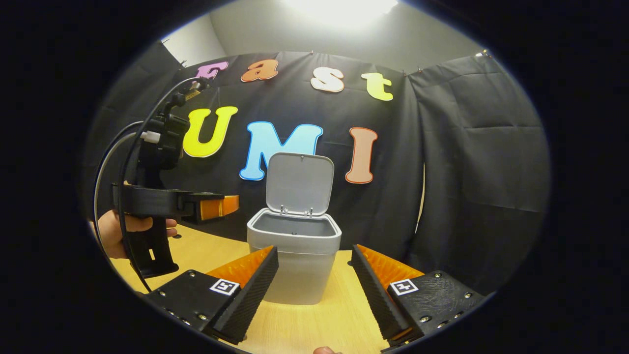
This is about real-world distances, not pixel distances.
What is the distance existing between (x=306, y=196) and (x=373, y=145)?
0.461m

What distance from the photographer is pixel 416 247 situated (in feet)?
2.108

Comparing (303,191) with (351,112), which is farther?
(351,112)

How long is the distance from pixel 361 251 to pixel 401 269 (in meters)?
0.045

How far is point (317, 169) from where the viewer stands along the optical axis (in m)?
0.439

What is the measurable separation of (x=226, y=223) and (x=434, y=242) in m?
1.007

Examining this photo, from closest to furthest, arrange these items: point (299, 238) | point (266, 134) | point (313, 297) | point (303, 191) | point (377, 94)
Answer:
1. point (299, 238)
2. point (313, 297)
3. point (303, 191)
4. point (266, 134)
5. point (377, 94)

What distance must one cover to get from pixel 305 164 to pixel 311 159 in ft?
0.084

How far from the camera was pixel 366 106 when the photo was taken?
0.680 metres

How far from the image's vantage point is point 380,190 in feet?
2.410

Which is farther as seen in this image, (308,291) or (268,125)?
(268,125)

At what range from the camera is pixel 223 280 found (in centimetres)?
6.4

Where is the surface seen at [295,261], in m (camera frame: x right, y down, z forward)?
(-0.044, 0.181, 0.276)

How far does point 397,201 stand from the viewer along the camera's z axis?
0.726m

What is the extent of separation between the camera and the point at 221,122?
22.49 inches

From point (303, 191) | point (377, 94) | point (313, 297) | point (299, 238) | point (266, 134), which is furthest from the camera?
point (377, 94)

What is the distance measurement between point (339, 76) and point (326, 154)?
520 mm

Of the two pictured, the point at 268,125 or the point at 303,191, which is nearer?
the point at 303,191

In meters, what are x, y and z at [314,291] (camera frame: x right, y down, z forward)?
(-0.005, 0.307, 0.298)

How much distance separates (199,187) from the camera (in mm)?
591

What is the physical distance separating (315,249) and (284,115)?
0.612m

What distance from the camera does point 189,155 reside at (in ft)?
1.817

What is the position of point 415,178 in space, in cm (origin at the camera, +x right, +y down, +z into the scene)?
(51.8, -2.0, 70.5)
